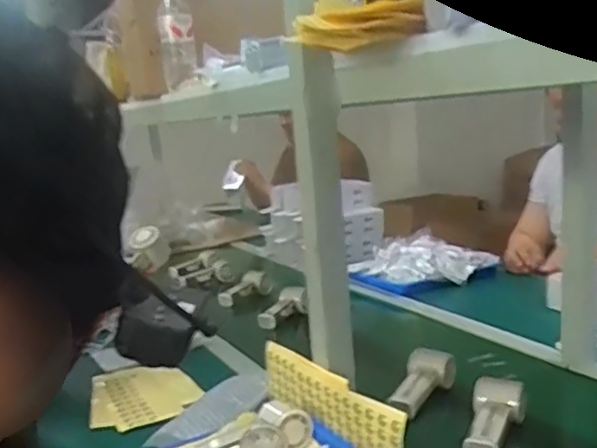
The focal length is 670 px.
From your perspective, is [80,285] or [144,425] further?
[144,425]

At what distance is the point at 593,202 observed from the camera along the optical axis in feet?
3.294

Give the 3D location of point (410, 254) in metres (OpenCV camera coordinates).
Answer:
(0.271, 0.075, 1.627)

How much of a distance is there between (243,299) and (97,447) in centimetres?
67.2

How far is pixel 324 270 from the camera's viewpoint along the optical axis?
82.9 cm

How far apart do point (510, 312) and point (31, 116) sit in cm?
139.6

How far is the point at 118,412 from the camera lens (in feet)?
3.336

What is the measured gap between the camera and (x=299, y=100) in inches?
32.58

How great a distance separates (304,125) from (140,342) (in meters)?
0.472

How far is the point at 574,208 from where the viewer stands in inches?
39.84

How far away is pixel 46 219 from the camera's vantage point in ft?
1.417

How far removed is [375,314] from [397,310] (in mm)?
53

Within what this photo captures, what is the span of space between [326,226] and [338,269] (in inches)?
2.26

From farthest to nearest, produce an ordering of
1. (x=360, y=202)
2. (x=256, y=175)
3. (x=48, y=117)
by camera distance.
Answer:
(x=256, y=175), (x=360, y=202), (x=48, y=117)

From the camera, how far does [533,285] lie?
5.386 feet

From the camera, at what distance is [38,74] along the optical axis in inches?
14.56

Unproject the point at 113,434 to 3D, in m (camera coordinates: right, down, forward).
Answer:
(-0.279, 0.317, 0.992)

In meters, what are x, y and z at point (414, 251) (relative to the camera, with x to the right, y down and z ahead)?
(0.282, 0.066, 1.627)

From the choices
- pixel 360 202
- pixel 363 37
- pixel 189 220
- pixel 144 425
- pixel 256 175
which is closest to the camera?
pixel 363 37

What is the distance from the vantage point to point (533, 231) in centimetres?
186.6

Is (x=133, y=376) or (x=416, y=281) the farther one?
(x=416, y=281)

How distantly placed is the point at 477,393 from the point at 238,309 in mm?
813

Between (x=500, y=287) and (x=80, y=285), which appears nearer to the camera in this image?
(x=80, y=285)
